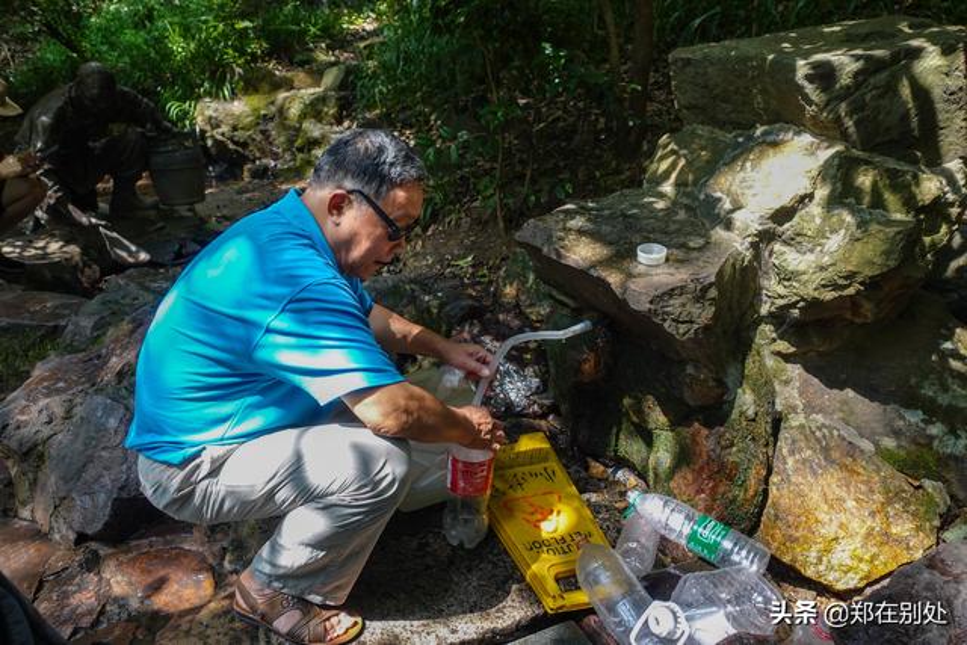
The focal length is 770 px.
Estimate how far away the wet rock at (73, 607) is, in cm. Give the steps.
Endpoints: (99, 574), (50, 625)
Physical span ≈ 24.1 cm
Span in pixels = sqrt((99 - 50)^2 + (625 - 574)^2) = 71 px
Depth = focal length * physical span / span in pixels = 770 * 24.1 / 71 = 261.4 cm
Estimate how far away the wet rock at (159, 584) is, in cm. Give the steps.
Endpoints: (106, 578), (215, 579)
Physical span ≈ 38.6 cm
Span in pixels = sqrt((215 - 106)^2 + (579 - 578)^2) = 109 px
Depth = focal length * physical span / span in pixels = 770 * 38.6 / 109 = 272.7 cm
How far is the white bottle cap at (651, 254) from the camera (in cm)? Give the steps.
Endpoints: (635, 254), (667, 254)
Physical span ≈ 11.9 cm
Span in pixels = 667 - 635 = 32 px
Depth = focal length * physical span / span in pixels = 770 * 11.9 / 32 = 286.3 cm
